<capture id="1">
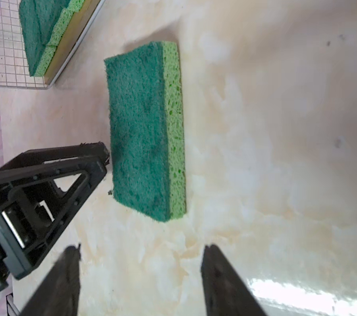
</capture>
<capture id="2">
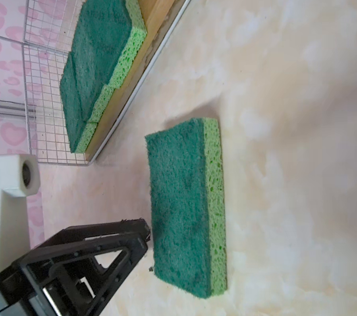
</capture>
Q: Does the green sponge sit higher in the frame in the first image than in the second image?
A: yes
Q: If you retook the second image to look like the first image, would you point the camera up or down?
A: down
